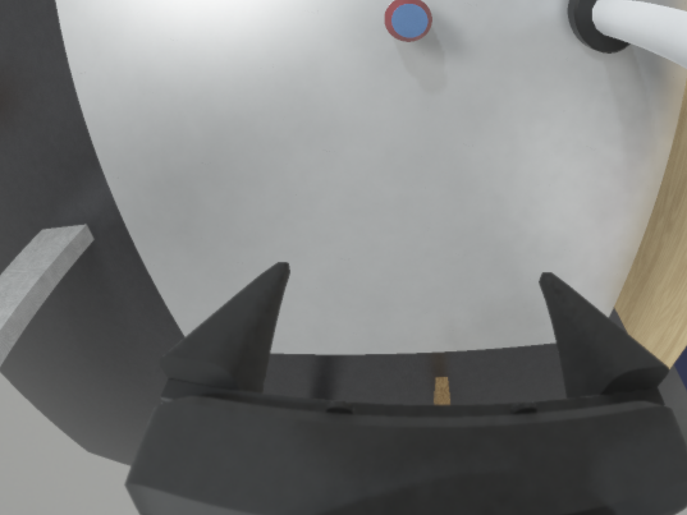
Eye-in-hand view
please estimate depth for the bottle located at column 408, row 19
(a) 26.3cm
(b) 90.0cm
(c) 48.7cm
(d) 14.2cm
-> (a)
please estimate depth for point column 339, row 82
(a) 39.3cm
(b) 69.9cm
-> (a)
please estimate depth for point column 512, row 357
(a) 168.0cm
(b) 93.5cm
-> (a)
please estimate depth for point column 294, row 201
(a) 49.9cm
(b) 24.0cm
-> (a)
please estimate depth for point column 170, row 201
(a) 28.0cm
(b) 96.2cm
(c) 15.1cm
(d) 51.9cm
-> (d)
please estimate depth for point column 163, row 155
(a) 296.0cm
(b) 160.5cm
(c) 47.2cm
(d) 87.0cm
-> (c)
